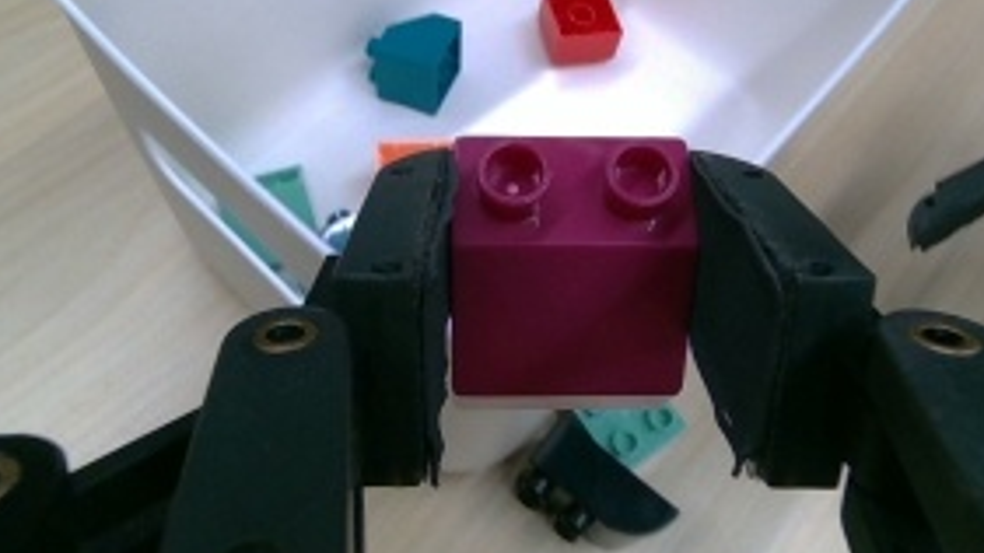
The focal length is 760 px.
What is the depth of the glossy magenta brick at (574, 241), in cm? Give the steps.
True size: about 3.4 cm
Opposite edges: (574, 141), (574, 397)
Size in the image = 397 - 141 = 256 px
Distance = focal length * true size / size in the image = 760 * 3.4 / 256 = 10.1 cm
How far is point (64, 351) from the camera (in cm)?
27.4
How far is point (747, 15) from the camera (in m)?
0.353
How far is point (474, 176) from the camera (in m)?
0.099
